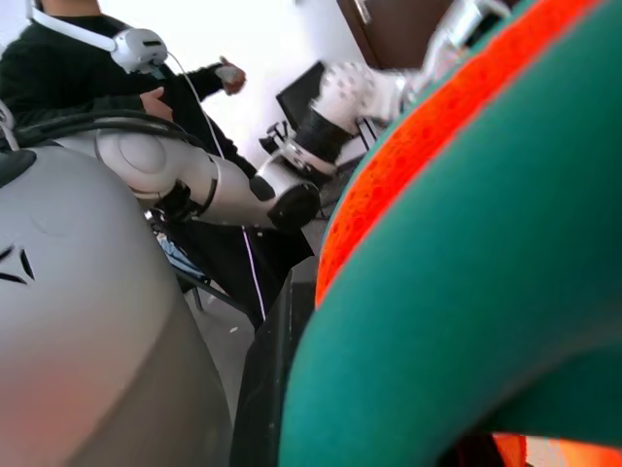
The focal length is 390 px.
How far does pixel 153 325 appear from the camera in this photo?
0.215 metres

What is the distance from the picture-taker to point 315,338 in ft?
0.206

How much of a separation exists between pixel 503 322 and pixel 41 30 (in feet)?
3.902

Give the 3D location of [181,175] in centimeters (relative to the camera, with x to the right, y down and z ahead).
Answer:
(-11.1, -5.1, 34.1)

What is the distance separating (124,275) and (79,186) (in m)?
0.065

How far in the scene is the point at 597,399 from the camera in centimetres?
7.0

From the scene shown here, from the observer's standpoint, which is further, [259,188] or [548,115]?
[259,188]

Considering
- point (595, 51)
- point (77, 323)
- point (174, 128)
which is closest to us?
point (595, 51)

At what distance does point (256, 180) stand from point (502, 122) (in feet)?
1.257

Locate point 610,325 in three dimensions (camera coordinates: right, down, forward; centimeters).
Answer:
(5.2, 1.6, 6.4)

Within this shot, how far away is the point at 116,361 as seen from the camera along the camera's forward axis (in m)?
0.192

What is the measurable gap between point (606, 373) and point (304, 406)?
5.6 centimetres

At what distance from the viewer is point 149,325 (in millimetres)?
212

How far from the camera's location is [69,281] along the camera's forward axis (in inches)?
7.48

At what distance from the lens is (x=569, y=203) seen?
0.053m

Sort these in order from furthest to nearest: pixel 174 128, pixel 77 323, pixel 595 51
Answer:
pixel 174 128 → pixel 77 323 → pixel 595 51

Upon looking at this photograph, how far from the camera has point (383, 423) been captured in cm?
5.9

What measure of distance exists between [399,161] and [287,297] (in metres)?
0.035

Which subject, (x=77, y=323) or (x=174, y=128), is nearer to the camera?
(x=77, y=323)

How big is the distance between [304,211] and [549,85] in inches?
15.37

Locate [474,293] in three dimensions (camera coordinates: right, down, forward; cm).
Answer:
(2.5, 0.9, 5.7)

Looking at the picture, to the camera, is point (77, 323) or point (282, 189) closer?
point (77, 323)

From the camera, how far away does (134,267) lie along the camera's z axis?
8.72 inches
